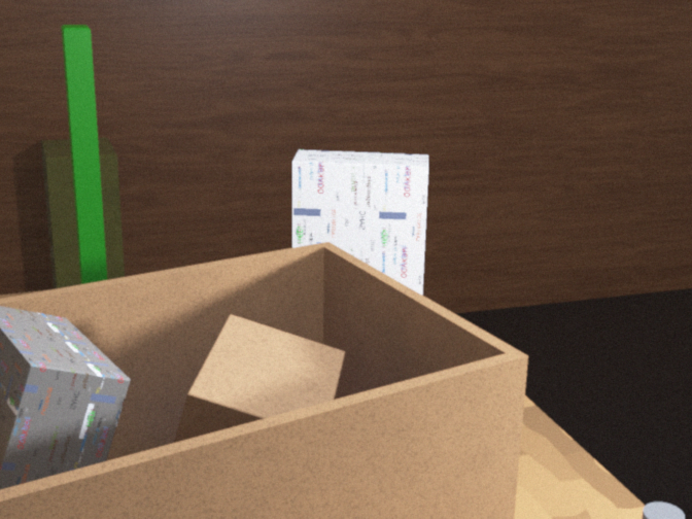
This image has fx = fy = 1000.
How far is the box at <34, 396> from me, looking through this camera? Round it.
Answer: ~0.68 m
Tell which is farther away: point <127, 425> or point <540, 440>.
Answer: Point <540, 440>
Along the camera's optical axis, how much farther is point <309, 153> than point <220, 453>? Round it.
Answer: ~0.65 m
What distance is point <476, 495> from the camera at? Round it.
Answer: ~0.77 m
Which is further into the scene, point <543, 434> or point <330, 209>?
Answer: Point <330, 209>
